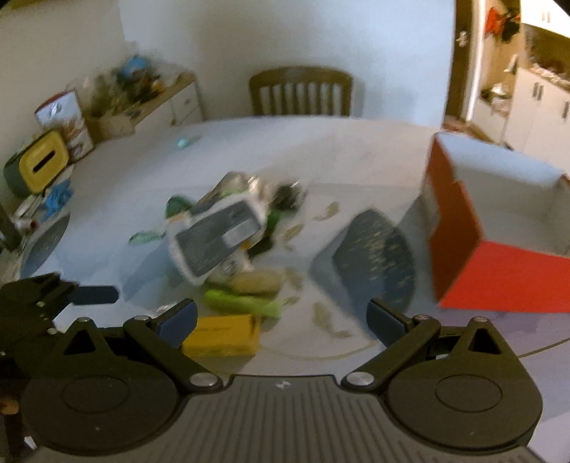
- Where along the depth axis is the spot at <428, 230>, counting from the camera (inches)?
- That's 12.4 inches.
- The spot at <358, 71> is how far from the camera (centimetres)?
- Maybe 102.6 centimetres.
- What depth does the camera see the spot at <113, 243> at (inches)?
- Estimated at 13.8 inches.
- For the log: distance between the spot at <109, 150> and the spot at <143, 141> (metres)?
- Roughly 0.122 metres in a straight line.
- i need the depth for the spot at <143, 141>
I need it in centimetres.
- Roughly 61.7 centimetres from the viewpoint.
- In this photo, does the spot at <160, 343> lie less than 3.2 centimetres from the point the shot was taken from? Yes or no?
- No
